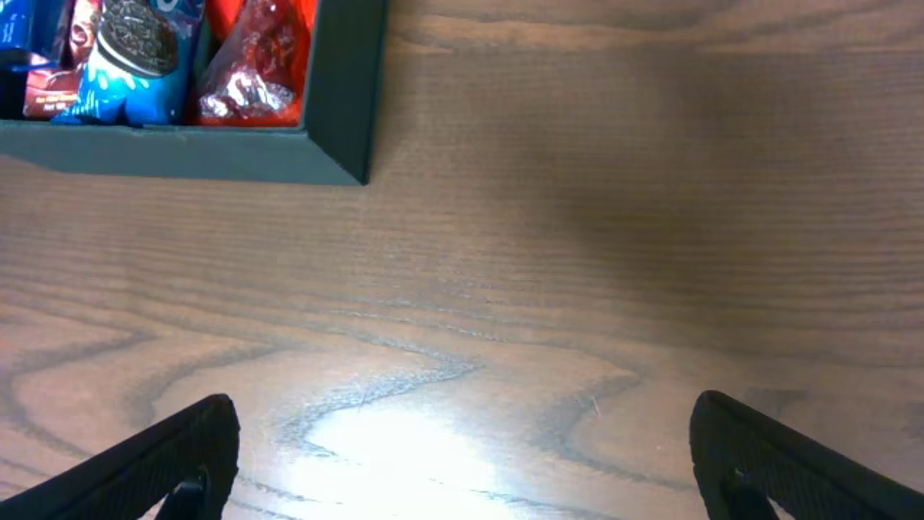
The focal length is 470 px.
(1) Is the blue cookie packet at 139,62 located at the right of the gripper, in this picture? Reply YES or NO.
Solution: NO
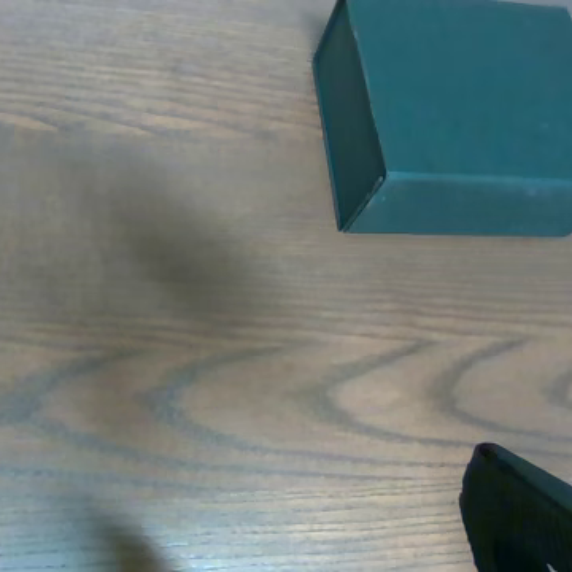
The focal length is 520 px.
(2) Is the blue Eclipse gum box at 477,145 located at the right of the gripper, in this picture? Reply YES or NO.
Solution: YES
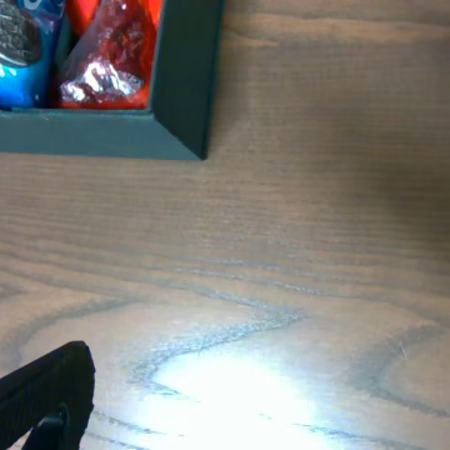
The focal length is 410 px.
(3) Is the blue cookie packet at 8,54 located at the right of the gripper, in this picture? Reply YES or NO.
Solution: NO
